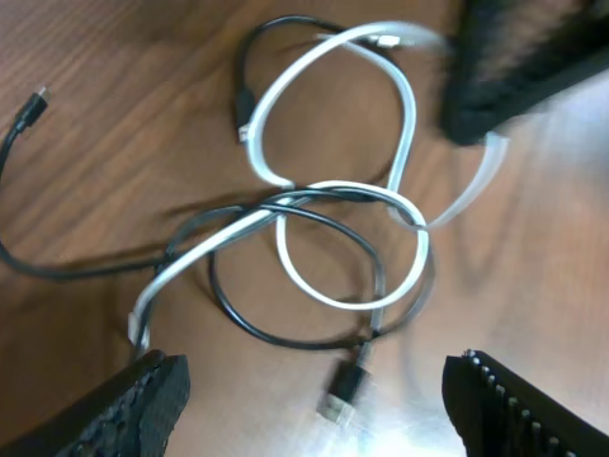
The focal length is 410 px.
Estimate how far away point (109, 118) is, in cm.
26.6
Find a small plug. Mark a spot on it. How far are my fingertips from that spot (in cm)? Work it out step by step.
Where the fingertips would meet: pixel (314, 375), depth ≈ 9.5 cm
Small plug: pixel (32, 109), depth ≈ 25.6 cm
Forward = object depth - fingertip depth = 25.6 - 9.5 = 16.1 cm
Right of the fingertips ≈ -17.9 cm
Down from the fingertips ≈ -10.9 cm
Distance = √(forward² + right² + down²) = √(16.1² + (-17.9)² + (-10.9)²) = 26.4 cm
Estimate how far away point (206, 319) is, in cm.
23.6
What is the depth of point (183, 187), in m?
0.261
